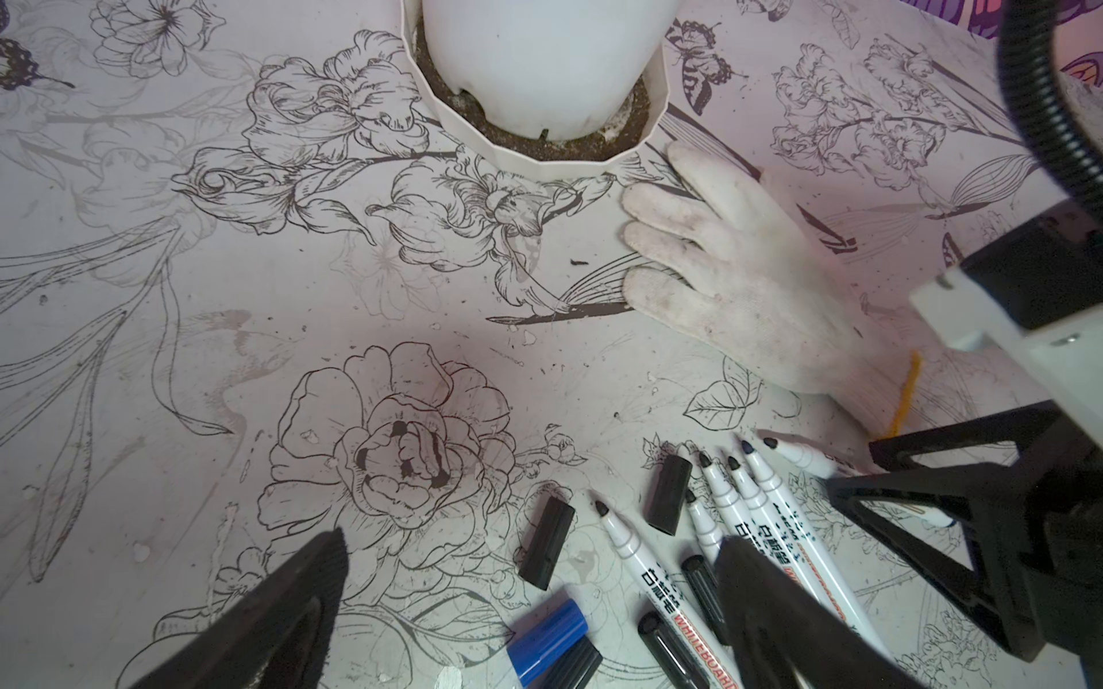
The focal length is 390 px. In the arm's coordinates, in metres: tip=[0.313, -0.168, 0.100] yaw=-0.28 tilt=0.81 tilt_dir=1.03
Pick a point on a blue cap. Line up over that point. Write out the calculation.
Blue cap: at (534, 651)
Where the gripper would land: (483, 516)
Error right in the picture ≈ 0.021 m
Error up in the picture ≈ -0.047 m
Picture right, in the arm's axes = (cos(yaw), sin(yaw)) = (cos(-0.28), sin(-0.28)) = (0.961, -0.276)
Picture up, in the arm's axes = (-sin(yaw), cos(yaw)) = (0.276, 0.961)
Move = error right * picture right + error up * picture up = 0.021 * (0.961, -0.276) + (-0.047) * (0.276, 0.961) = (0.007, -0.051) m
Goal = tip + move = (0.313, -0.168) + (0.007, -0.051) = (0.320, -0.219) m
Length of the move = sqrt(0.007^2 + (-0.051)^2) = 0.051 m
Lined up before the move (within 0.02 m)? 0.051 >= 0.02, so no
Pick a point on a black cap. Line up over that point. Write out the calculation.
Black cap: at (549, 537)
Where the gripper would land: (483, 516)
Error right in the picture ≈ 0.028 m
Error up in the picture ≈ -0.008 m
Picture right, in the arm's axes = (cos(yaw), sin(yaw)) = (cos(-0.28), sin(-0.28)) = (0.961, -0.276)
Picture up, in the arm's axes = (-sin(yaw), cos(yaw)) = (0.276, 0.961)
Move = error right * picture right + error up * picture up = 0.028 * (0.961, -0.276) + (-0.008) * (0.276, 0.961) = (0.025, -0.015) m
Goal = tip + move = (0.313, -0.168) + (0.025, -0.015) = (0.338, -0.183) m
Length of the move = sqrt(0.025^2 + (-0.015)^2) = 0.029 m
Lined up before the move (within 0.02 m)? 0.029 >= 0.02, so no
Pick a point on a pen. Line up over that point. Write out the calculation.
Pen: at (652, 580)
Where the gripper would land: (483, 516)
Error right in the picture ≈ 0.076 m
Error up in the picture ≈ -0.026 m
Picture right, in the arm's axes = (cos(yaw), sin(yaw)) = (cos(-0.28), sin(-0.28)) = (0.961, -0.276)
Picture up, in the arm's axes = (-sin(yaw), cos(yaw)) = (0.276, 0.961)
Move = error right * picture right + error up * picture up = 0.076 * (0.961, -0.276) + (-0.026) * (0.276, 0.961) = (0.066, -0.046) m
Goal = tip + move = (0.313, -0.168) + (0.066, -0.046) = (0.379, -0.214) m
Length of the move = sqrt(0.066^2 + (-0.046)^2) = 0.080 m
Lined up before the move (within 0.02 m)? 0.080 >= 0.02, so no
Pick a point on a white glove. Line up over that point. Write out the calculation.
White glove: at (767, 302)
Where the gripper would land: (483, 516)
Error right in the picture ≈ 0.170 m
Error up in the picture ≈ 0.109 m
Picture right, in the arm's axes = (cos(yaw), sin(yaw)) = (cos(-0.28), sin(-0.28)) = (0.961, -0.276)
Picture up, in the arm's axes = (-sin(yaw), cos(yaw)) = (0.276, 0.961)
Move = error right * picture right + error up * picture up = 0.170 * (0.961, -0.276) + 0.109 * (0.276, 0.961) = (0.193, 0.058) m
Goal = tip + move = (0.313, -0.168) + (0.193, 0.058) = (0.506, -0.110) m
Length of the move = sqrt(0.193^2 + 0.058^2) = 0.202 m
Lined up before the move (within 0.02 m)? 0.202 >= 0.02, so no
